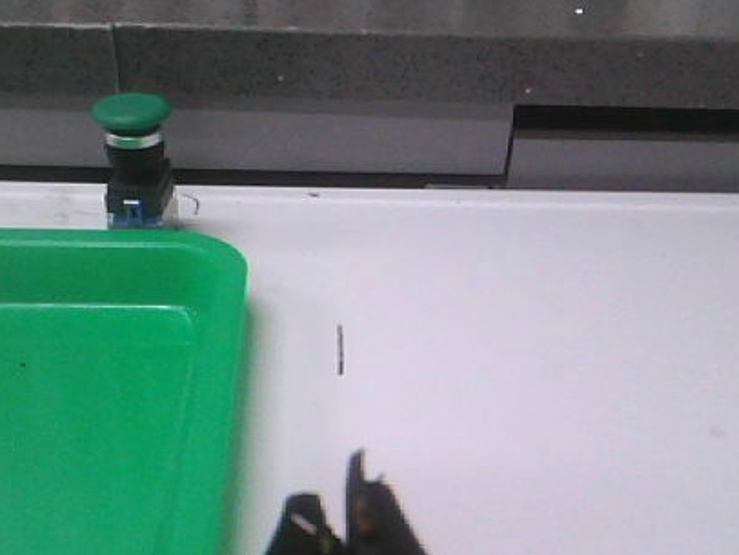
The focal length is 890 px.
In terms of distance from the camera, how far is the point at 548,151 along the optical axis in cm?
54.4

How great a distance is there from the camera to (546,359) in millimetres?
400

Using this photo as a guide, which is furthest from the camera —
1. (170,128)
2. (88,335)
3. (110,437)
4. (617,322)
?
(170,128)

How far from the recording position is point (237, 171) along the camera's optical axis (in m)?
0.538

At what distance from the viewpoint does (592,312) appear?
434 millimetres

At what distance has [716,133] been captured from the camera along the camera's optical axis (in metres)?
0.545

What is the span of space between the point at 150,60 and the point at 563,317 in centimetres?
26.0

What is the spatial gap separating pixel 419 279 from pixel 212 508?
0.207 meters

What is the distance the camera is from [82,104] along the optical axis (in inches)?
19.80

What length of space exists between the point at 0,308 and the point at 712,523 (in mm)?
311

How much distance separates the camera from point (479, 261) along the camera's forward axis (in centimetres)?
47.2

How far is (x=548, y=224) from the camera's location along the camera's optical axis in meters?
0.510

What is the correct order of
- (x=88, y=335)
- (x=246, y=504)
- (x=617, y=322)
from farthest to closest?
1. (x=617, y=322)
2. (x=88, y=335)
3. (x=246, y=504)

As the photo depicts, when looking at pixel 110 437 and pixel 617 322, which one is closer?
pixel 110 437

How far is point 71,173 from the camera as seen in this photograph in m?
0.534

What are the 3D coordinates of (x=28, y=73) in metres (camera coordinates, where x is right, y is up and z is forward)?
(-0.187, 0.111, 0.489)

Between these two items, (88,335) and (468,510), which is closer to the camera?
(468,510)

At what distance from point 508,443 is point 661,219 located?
0.227m

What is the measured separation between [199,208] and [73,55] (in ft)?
0.344

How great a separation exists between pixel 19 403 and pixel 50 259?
3.13 inches

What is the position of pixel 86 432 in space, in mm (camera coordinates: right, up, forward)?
(-109, -59, 338)

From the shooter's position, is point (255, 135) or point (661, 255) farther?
point (255, 135)

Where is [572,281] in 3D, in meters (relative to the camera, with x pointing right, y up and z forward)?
(0.102, -0.002, 0.458)
